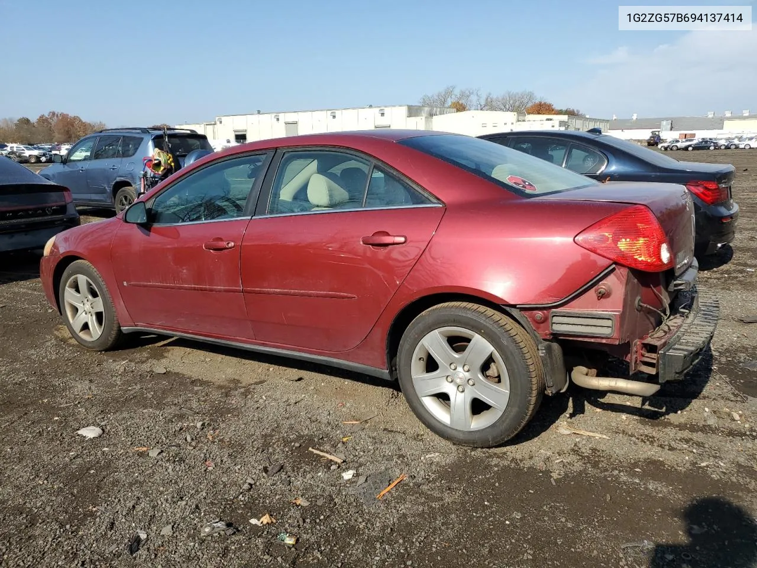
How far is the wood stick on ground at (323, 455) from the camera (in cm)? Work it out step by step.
Opposite edges: (308, 448), (343, 462)
Actual size ~ 19.2 cm
Size in pixels = sqrt((343 - 308)**2 + (462 - 448)**2) = 38 px
Focal length ~ 580 px
Distance = focal length * actual size / size in pixels = 580 * 19.2 / 38 = 293.1 cm
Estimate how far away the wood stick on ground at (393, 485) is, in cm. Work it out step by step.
Opposite edges: (376, 498), (405, 474)
Actual size ~ 17.5 cm
Size in pixels = sqrt((405 - 376)**2 + (498 - 474)**2) = 38 px
Distance = focal length * actual size / size in pixels = 580 * 17.5 / 38 = 267.1 cm
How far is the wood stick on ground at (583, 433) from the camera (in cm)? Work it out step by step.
Opposite edges: (557, 430), (606, 435)
Actual size ~ 26.8 cm
Size in pixels = sqrt((606 - 557)**2 + (435 - 430)**2) = 49 px
Distance = focal length * actual size / size in pixels = 580 * 26.8 / 49 = 317.2 cm
